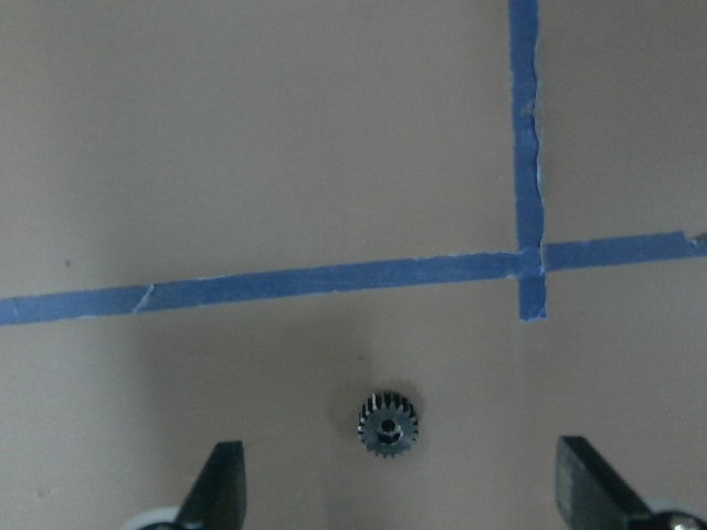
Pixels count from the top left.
[request] What's the range from the camera to the point at (x=460, y=204)?
1) 816 millimeters
2) 297 millimeters
3) 492 millimeters
4) 179 millimeters
[reply] 4
[request] How far is the point at (x=582, y=180) from where the picture was taken?
1) 249 millimeters
2) 127 millimeters
3) 178 millimeters
4) 348 millimeters
[reply] 3
[request] What is the distance between the camera and the point at (x=496, y=381)?
1) 190 millimeters
2) 309 millimeters
[reply] 1
[request] Say the depth of the point at (x=261, y=188).
1) 179 millimeters
2) 100 millimeters
3) 320 millimeters
4) 56 millimeters
[reply] 1
[request] Say the depth of the point at (x=676, y=352).
1) 125 millimeters
2) 55 millimeters
3) 188 millimeters
4) 83 millimeters
[reply] 3
[request] Between the point at (x=262, y=384) and the point at (x=582, y=180), what's the distance?
1) 263 millimeters
2) 136 millimeters
[reply] 2
[request] Is the camera more than 100 millimeters away from the point at (x=162, y=403)?
1) No
2) Yes
[reply] 2
[request] Checking: how far is the point at (x=262, y=384) from my camera right now?
1) 92 millimeters
2) 191 millimeters
3) 397 millimeters
4) 44 millimeters
[reply] 2
